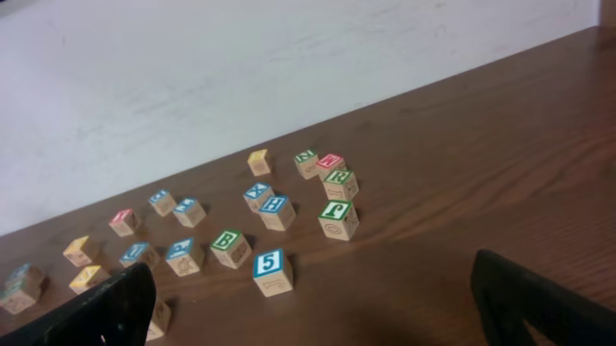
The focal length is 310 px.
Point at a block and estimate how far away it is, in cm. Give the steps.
Location: (272, 272)
Opposite edges: (266, 253), (278, 293)
Apparent size = √((278 - 266)² + (293 - 253)²) = 42 px
Physical size ≈ 4.0 cm
Distance from the camera = focal length × physical size / apparent size = 310 × 4.0 / 42 = 29.5 cm
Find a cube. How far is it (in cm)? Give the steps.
Location: (339, 220)
Opposite edges: (319, 220), (357, 220)
Apparent size = 357 - 319 = 38 px
Physical size ≈ 4.2 cm
Distance from the camera = focal length × physical size / apparent size = 310 × 4.2 / 38 = 34.3 cm
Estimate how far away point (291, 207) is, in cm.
39.0
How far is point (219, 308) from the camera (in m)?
0.318
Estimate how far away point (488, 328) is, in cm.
8.7
